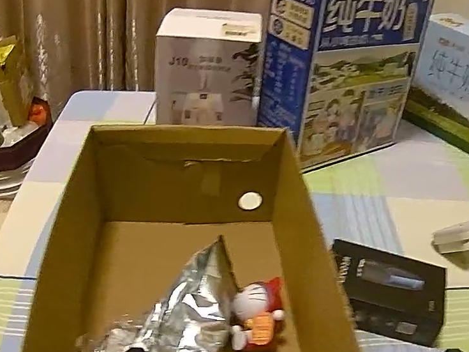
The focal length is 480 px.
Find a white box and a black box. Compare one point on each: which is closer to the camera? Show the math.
White box: at (207, 51), depth ≈ 56.7 cm
Black box: at (395, 293), depth ≈ 46.5 cm
Comparison: 46.5 < 56.7
Closer to the camera: black box
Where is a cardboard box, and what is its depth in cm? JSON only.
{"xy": [346, 31], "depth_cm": 55.3}
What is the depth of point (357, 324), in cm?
47.5
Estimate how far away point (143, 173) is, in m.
0.503
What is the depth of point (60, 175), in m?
0.593
